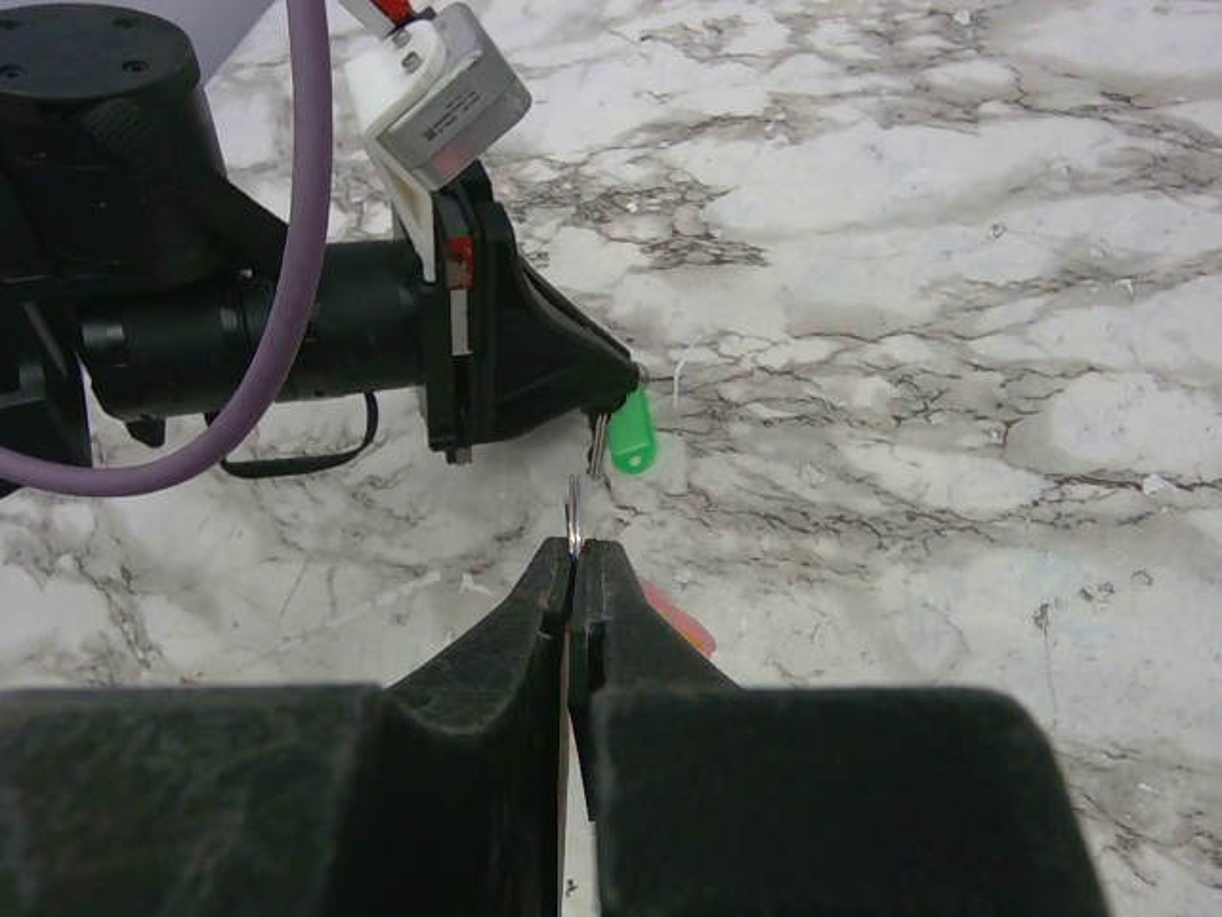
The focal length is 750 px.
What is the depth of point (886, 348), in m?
0.329
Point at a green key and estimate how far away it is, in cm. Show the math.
Position in the image: (631, 430)
Endpoints: (623, 405), (639, 472)
Span in pixels = √((639 − 623)² + (472 − 405)²) = 69 px
True span ≈ 3.3 cm
Depth = focal length × true span ÷ span in pixels = 750 × 3.3 ÷ 69 = 35.9 cm
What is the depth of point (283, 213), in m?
0.516
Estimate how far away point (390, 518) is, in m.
0.372
